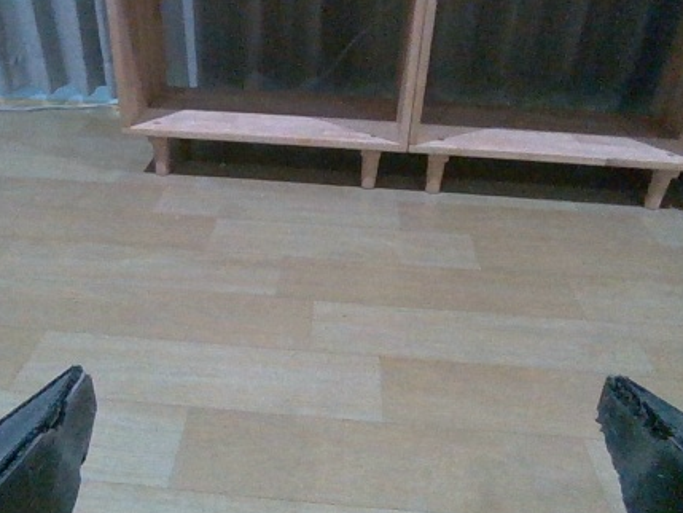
Guess how far the point at (346,472) is from the lens. Measure in inches. 28.7 inches
Depth estimate for the point at (629,354), please. Measure in inches. 37.3 inches
From this vantage point, how far off is the point at (201,281) in inches? 40.1 inches
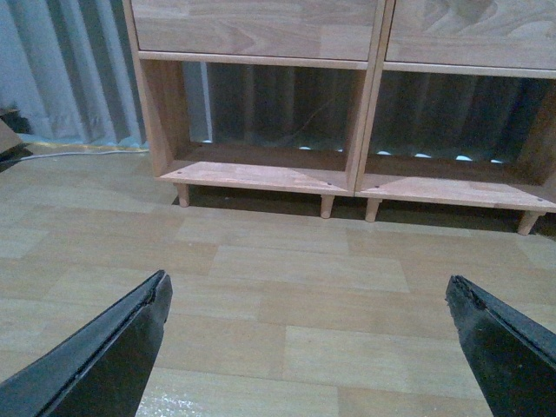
Guess how far the grey curtain at (70,70) is from the lens. Measure in inches. 50.3 inches
Depth estimate for the point at (115,215), please. Measure in inches. 41.2 inches
From this vantage point, how far off is the point at (261,362) in inches? 25.9 inches
